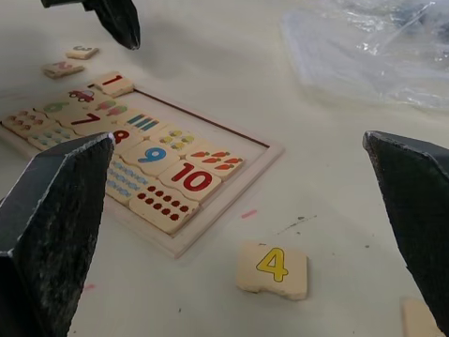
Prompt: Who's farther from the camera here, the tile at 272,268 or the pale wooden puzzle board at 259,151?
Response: The pale wooden puzzle board.

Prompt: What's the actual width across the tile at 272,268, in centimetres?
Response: 3.4 cm.

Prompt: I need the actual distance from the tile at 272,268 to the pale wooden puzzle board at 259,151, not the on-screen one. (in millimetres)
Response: 105 mm.

